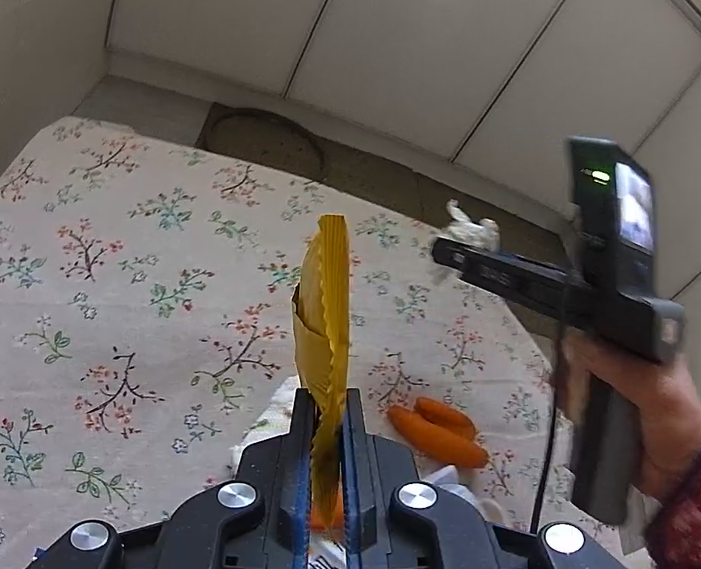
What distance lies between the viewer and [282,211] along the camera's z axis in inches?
16.02

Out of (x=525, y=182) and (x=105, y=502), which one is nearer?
(x=105, y=502)

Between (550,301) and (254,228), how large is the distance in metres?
0.243

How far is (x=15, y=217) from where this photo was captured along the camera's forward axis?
0.295 meters

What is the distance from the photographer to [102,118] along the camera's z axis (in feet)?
2.612

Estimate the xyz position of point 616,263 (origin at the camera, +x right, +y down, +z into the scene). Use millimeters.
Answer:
(136, -11, 213)

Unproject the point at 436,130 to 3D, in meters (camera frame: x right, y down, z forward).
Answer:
(0.190, -0.336, 0.983)

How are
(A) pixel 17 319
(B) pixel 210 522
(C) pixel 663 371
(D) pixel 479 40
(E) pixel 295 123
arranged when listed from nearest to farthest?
(B) pixel 210 522
(C) pixel 663 371
(A) pixel 17 319
(D) pixel 479 40
(E) pixel 295 123

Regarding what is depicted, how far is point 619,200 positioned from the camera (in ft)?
0.716

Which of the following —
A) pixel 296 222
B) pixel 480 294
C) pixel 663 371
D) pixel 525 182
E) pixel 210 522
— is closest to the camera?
pixel 210 522

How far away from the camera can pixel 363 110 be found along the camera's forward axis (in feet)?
3.106

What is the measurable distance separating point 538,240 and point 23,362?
1.168 metres

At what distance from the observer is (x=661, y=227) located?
880 millimetres

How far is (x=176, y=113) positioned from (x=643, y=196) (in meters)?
0.889

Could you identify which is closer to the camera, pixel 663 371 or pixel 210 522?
pixel 210 522

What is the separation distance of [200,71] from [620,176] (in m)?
0.881

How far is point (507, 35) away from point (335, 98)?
0.377m

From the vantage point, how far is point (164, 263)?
325 millimetres

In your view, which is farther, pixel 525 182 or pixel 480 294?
pixel 525 182

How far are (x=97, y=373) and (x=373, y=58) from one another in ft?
2.626

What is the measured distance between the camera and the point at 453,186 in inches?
43.86

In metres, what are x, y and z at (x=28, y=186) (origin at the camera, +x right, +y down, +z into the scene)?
(-0.263, -0.081, 0.316)

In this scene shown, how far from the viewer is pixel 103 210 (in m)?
0.332
